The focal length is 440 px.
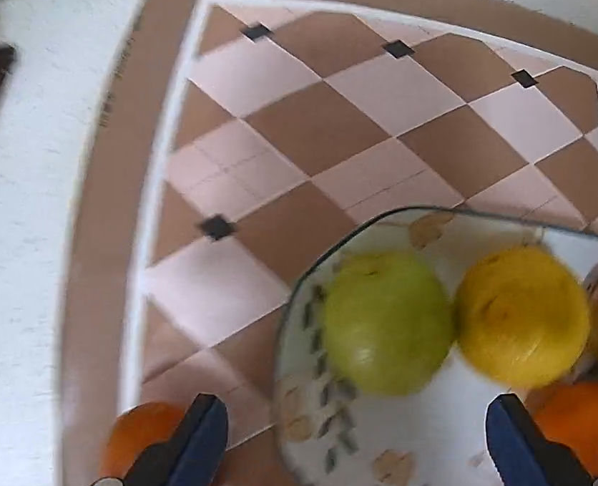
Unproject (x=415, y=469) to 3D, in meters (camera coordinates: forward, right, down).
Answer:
(0.191, 0.056, 0.112)

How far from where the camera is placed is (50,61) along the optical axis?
0.242 metres

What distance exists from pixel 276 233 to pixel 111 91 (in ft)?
0.441

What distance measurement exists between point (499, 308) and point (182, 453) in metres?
0.126

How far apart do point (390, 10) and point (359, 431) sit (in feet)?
0.808

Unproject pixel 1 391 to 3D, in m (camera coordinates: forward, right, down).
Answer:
(0.206, -0.179, 0.081)

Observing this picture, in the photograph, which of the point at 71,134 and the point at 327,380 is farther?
the point at 71,134

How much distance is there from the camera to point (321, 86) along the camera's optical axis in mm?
237

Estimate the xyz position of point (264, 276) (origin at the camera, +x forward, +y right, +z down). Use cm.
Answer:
(21.8, -1.7, 1.7)

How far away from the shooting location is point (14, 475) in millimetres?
197

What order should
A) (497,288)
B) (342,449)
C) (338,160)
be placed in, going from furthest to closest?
(338,160) > (342,449) > (497,288)

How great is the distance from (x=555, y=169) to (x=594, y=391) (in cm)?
13.4

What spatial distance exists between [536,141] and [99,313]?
26.8 centimetres

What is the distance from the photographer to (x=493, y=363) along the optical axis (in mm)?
160

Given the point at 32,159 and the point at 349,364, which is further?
the point at 32,159

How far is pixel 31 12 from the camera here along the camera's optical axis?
251mm

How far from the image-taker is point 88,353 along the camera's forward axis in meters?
0.210

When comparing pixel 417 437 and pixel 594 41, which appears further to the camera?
pixel 594 41

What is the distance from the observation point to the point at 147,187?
226mm

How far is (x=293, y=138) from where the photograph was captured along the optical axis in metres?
0.231

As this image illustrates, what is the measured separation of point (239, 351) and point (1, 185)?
0.183 m

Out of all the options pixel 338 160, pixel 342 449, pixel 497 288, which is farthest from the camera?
pixel 338 160

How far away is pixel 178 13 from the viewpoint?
0.246 meters
